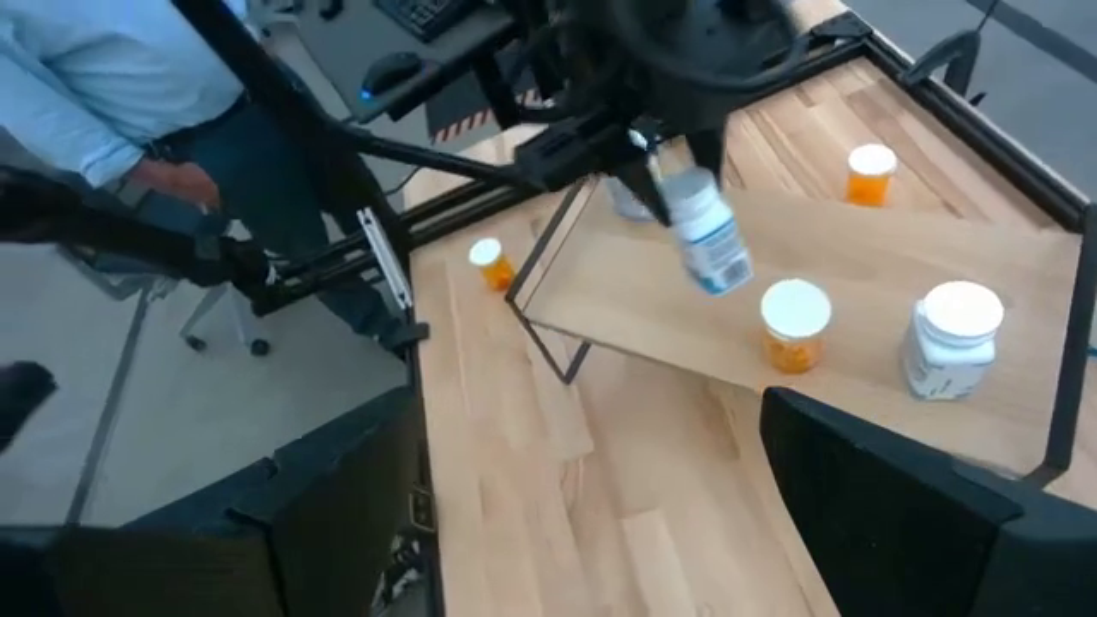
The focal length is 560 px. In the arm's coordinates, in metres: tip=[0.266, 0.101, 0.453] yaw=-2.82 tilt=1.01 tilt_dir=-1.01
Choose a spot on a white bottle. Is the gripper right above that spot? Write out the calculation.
White bottle: pixel (957, 316)
Where the gripper would land: below the image
Error right in the image ≈ 0.159 m
Error up in the image ≈ 0.139 m
Image right, in the arm's axes = (cos(yaw), sin(yaw)) = (cos(-2.82), sin(-2.82)) = (-0.949, -0.316)
Image up, in the arm's axes = (-sin(yaw), cos(yaw)) = (0.316, -0.949)
Move = error right × image right + error up × image up = 0.159 × (-0.949, -0.316) + 0.139 × (0.316, -0.949) = (-0.107, -0.182) m
Goal = tip + move = (0.266, 0.101) + (-0.107, -0.182) = (0.159, -0.081) m
Length of the move = √((-0.107)² + (-0.182)²) = 0.211 m
Lined up (within 0.02 m)? 0.211 ≥ 0.02, so no
